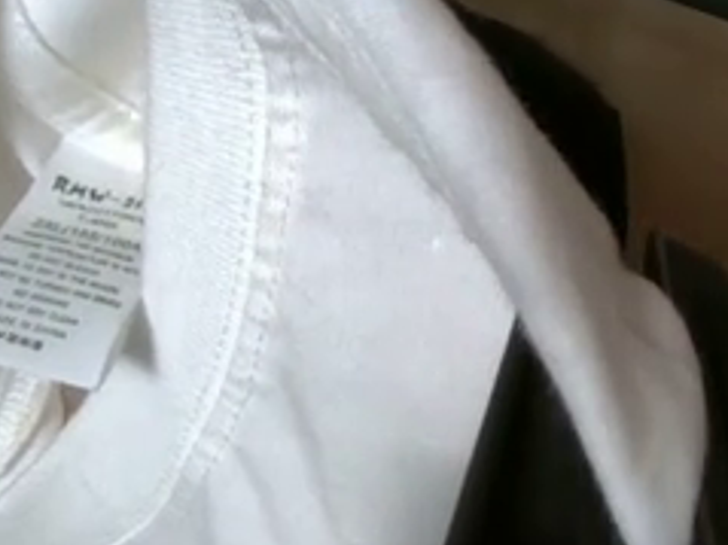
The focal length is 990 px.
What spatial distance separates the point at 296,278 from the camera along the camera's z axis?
0.137 metres

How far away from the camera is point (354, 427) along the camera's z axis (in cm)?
13.6

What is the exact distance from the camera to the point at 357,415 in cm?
13.5

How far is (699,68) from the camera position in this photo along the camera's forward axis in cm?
62.4
